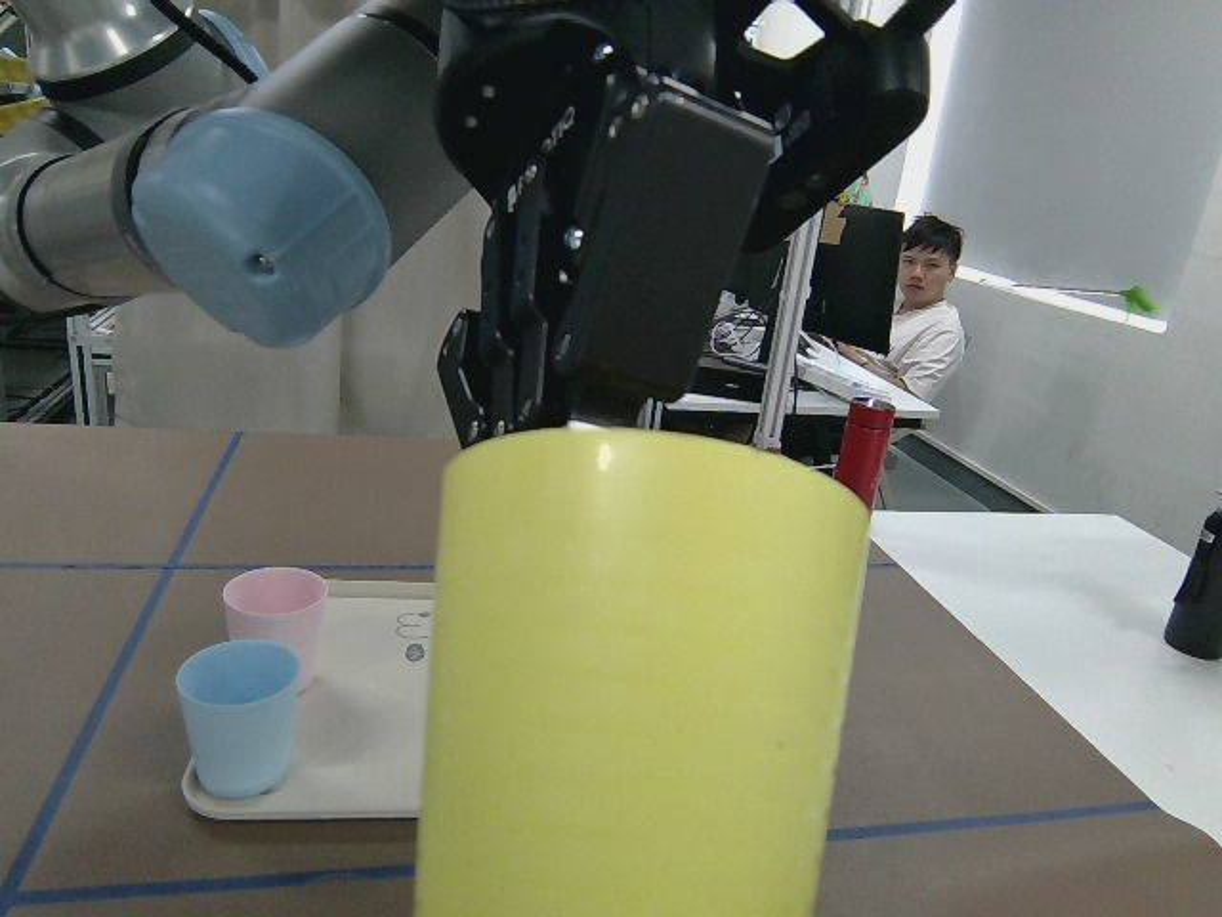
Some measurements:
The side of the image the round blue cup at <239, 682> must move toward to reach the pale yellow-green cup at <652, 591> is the right.
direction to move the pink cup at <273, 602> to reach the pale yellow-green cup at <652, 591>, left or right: right
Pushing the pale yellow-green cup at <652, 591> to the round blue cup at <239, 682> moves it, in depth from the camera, farther
